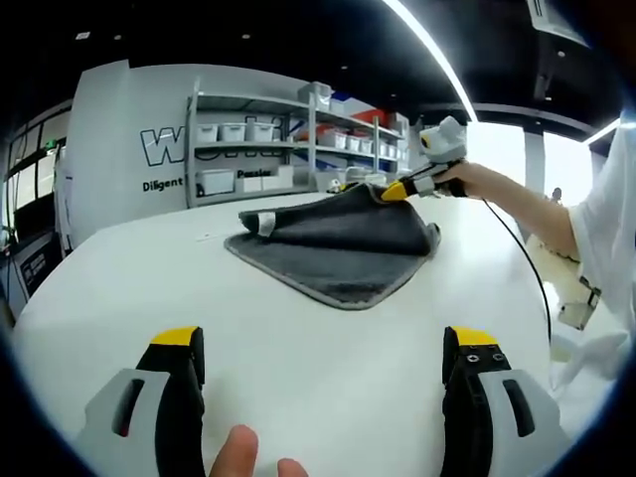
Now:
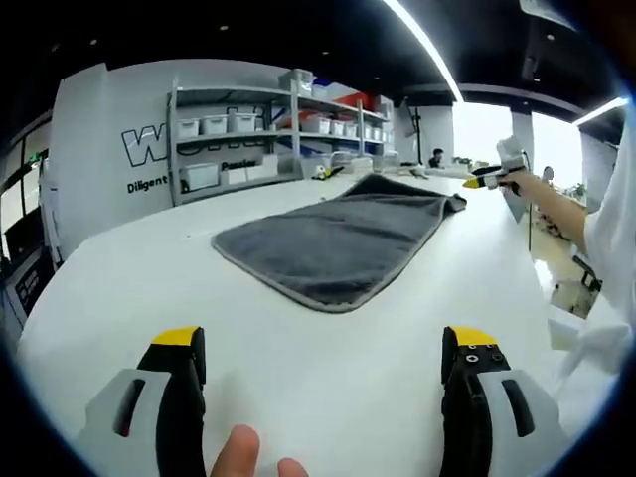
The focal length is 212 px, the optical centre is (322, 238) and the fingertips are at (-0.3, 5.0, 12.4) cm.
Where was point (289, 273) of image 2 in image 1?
[306, 274]
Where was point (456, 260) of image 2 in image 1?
[463, 268]
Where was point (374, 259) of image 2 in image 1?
[386, 264]
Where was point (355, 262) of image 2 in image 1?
[367, 266]
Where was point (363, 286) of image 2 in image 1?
[377, 288]
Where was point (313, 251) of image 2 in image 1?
[328, 255]
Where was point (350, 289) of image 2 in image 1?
[365, 290]
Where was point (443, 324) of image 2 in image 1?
[445, 325]
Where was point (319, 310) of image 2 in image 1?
[337, 307]
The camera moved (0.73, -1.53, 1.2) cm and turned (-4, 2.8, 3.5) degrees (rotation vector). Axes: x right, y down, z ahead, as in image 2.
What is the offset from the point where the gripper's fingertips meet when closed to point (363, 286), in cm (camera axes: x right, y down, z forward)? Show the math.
In image 1: (377, 288)
Lens distortion: small
Without the rotation = (377, 288) rotated by (4, -2.8, -3.5) degrees = (368, 269)
Shift in y = 269 − 286 = -17 px
Pixels from centre = 269 − 238 = 31 px
Depth = (focal length × move down − pixels from centre × move ahead) / shift = (212 × (-1.53) − 31 × 1.2) / (-17) = (-324.36 − 37.2) / (-17) = -361.56 / (-17) = 21.3 cm
Right of the camera ≈ 4.2 cm
Down from the camera ≈ 5.0 cm
Offset = (right, down, depth) − fingertips = (4.2, 5.0, 21.3) − (-0.3, 5.0, 12.4) = (4.5, 0.0, 8.9) cm
Would the fingertips close on that exact spot? no
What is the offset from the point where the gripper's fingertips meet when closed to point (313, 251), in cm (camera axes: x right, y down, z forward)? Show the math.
In image 1: (328, 255)
Lens distortion: small
Without the rotation = (328, 255) rotated by (4, -2.8, -3.5) degrees = (318, 240)
Shift in y = 240 − 251 = -11 px
Pixels from centre = 240 − 238 = 2 px
Depth = (focal length × move down − pixels from centre × move ahead) / shift = (212 × (-1.53) − 2 × 1.2) / (-11) = (-324.36 − 2.4) / (-11) = -326.76 / (-11) = 29.7 cm
Right of the camera = (x − centre x) × depth / focal length = (313 − 322) × 29.7 / 212 = -1.3 cm
Down from the camera = (y − centre y) × depth / focal length = (251 − 238) × 29.7 / 212 = 1.8 cm
Offset = (right, down, depth) − fingertips = (-1.3, 1.8, 29.7) − (-0.3, 5.0, 12.4) = (-1.0, -3.2, 17.3) cm
Would the fingertips close on that exact spot? no
